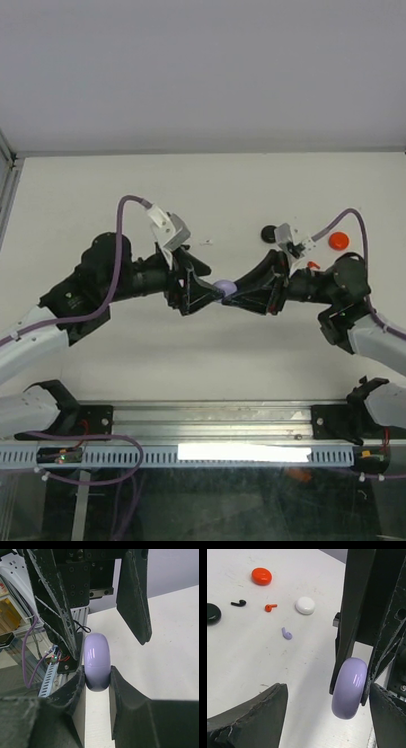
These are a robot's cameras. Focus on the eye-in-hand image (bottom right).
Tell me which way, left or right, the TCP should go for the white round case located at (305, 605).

left

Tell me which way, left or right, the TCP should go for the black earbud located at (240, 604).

left

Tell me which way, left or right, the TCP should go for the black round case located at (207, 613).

left

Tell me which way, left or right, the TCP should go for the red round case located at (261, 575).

left

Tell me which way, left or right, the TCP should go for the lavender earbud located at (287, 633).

left

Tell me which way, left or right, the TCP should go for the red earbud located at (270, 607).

left

